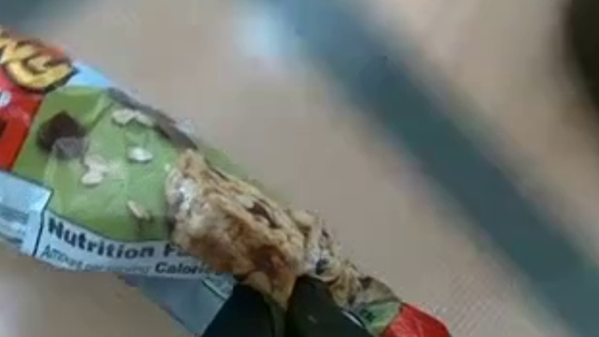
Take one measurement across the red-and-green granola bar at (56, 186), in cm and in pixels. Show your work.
Real span ≈ 3.2 cm
Opposite edges: (28, 253), (103, 79)
Span in pixels = √((103 − 28)² + (253 − 79)²) = 189 px
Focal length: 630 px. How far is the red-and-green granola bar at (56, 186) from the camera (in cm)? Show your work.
Depth = focal length × real span ÷ span in pixels = 630 × 3.2 ÷ 189 = 10.7 cm
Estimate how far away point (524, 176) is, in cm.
17.0
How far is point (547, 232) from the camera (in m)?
0.168
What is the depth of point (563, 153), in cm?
17.4
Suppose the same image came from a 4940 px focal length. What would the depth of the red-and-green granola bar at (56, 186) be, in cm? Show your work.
Depth = focal length × real span ÷ span in pixels = 4940 × 3.2 ÷ 189 = 83.6 cm
